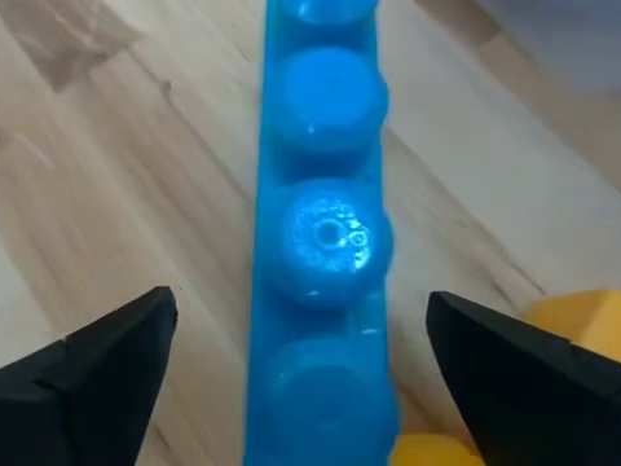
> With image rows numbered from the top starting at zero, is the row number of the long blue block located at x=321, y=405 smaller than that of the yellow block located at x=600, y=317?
no
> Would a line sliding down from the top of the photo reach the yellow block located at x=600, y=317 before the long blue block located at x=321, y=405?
yes
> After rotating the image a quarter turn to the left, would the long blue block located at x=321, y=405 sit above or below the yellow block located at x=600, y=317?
below
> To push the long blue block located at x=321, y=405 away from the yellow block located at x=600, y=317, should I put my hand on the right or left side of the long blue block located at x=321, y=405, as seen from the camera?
right
